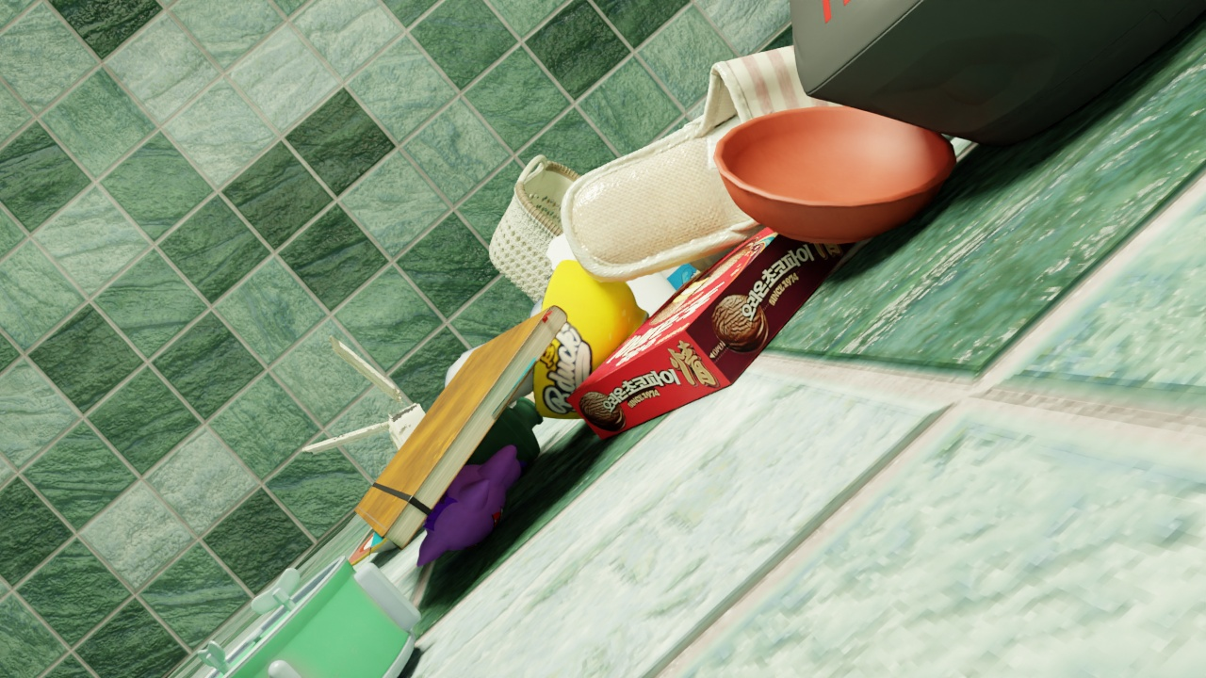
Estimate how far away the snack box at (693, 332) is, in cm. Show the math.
Endpoints: (599, 437), (803, 243)
Physical size ≈ 17.1 cm
Apparent size = √((803 − 599)² + (437 − 243)²) = 282 px
Focal length ≈ 860 px
Depth = focal length × physical size / apparent size = 860 × 17.1 / 282 = 52.1 cm
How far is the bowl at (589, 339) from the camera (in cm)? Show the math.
Endpoints: (606, 282), (547, 417)
Physical size ≈ 10.8 cm
Apparent size = √((606 − 547)² + (417 − 282)²) = 147 px
Depth = focal length × physical size / apparent size = 860 × 10.8 / 147 = 63.2 cm
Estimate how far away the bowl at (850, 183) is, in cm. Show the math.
Endpoints: (715, 163), (956, 163)
Physical size ≈ 12.8 cm
Apparent size = 956 − 715 = 241 px
Depth = focal length × physical size / apparent size = 860 × 12.8 / 241 = 45.7 cm
